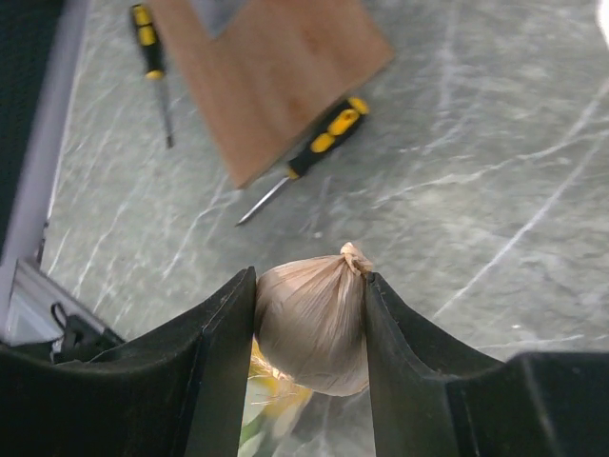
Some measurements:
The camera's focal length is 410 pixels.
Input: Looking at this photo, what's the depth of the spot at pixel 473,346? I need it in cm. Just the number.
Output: 34.3
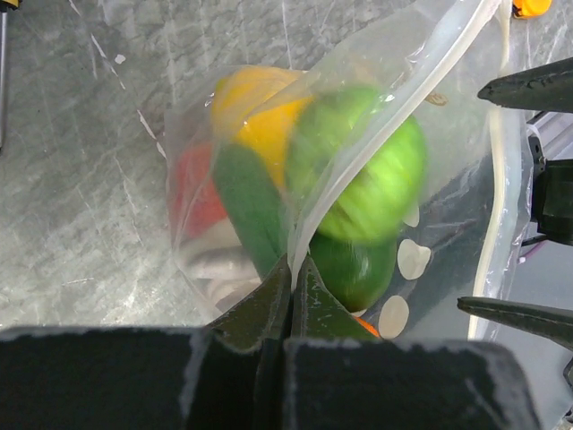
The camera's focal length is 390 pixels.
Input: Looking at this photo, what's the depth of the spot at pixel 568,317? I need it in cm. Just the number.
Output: 10.8
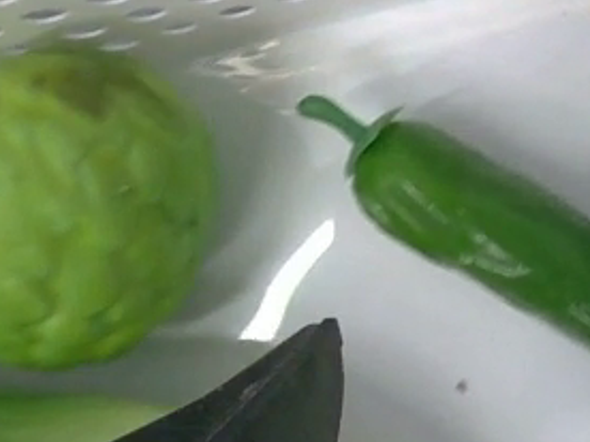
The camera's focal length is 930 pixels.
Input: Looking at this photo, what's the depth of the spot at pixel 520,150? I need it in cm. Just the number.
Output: 22.9
